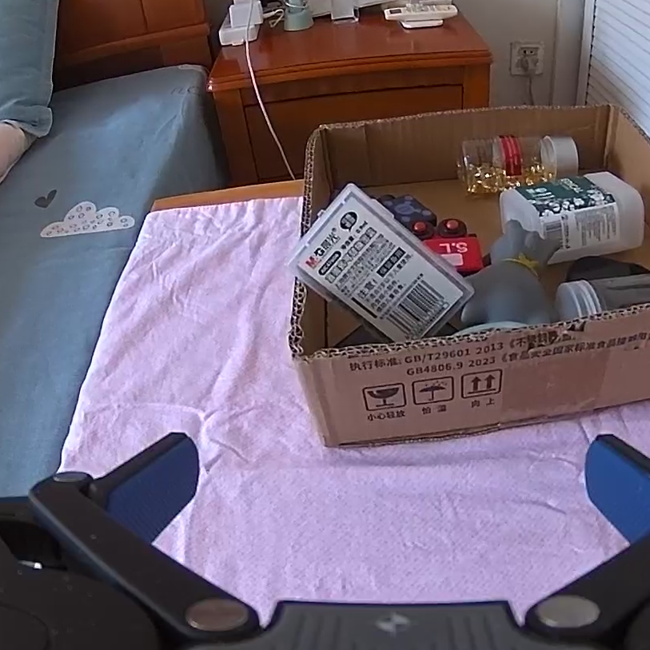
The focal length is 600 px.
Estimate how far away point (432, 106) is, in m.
0.988
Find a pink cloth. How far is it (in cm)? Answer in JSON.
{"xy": [468, 516], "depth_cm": 28.5}
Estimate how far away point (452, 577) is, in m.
0.261
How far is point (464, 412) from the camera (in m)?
0.305
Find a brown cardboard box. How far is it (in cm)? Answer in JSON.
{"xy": [432, 387], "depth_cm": 28.8}
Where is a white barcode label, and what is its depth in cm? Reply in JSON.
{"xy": [356, 257], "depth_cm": 30.2}
